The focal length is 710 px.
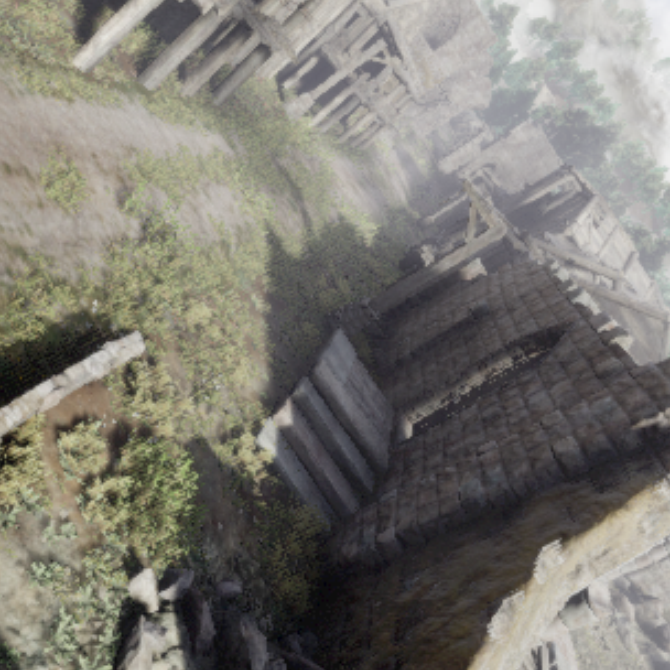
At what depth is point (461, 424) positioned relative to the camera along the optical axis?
13.5m

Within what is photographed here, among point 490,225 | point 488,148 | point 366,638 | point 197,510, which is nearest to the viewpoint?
point 197,510

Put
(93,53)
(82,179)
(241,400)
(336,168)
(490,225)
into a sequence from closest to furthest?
(82,179)
(241,400)
(93,53)
(490,225)
(336,168)

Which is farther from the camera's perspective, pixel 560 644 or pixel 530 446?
pixel 560 644

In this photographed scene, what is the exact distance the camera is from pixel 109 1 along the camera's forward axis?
15486 mm

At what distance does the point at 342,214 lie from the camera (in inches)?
1025

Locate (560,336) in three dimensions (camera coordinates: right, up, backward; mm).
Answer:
(4483, 6, -14513)

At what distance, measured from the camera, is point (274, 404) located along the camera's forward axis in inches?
501

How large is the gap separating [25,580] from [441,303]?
17234 millimetres

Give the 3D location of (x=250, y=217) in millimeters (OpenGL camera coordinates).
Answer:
(-2018, 2778, -16293)

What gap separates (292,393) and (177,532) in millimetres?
4369

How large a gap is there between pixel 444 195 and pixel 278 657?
6322 centimetres

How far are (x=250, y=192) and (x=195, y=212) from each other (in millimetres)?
4128

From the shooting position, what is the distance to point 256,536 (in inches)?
399

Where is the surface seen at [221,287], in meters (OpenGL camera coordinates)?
(-2.09, 0.88, -12.68)

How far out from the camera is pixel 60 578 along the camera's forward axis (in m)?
6.82

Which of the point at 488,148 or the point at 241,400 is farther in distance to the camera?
the point at 488,148

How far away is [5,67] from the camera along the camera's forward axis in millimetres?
10397

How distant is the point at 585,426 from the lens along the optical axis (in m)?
10.1

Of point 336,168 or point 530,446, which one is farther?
point 336,168

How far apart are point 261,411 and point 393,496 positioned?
2.57 metres

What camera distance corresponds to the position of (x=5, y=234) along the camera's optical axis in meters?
8.36

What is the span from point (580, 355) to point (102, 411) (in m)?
8.42
